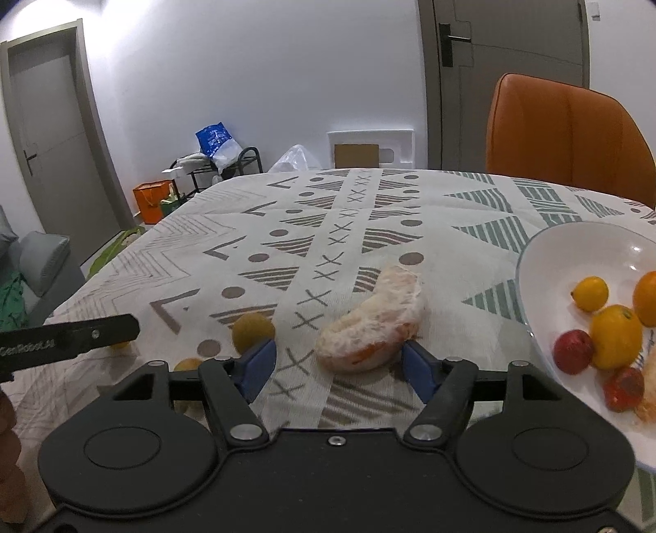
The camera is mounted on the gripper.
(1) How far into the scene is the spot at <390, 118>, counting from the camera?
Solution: 1435 mm.
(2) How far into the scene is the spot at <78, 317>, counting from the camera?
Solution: 220 mm.
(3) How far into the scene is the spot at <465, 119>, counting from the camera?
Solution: 1309 mm.
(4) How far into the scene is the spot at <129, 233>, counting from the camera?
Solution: 2186 mm.
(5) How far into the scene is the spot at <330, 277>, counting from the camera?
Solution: 222 mm.
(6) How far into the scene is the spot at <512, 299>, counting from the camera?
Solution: 181 mm.
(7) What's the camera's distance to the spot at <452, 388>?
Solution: 74 mm.
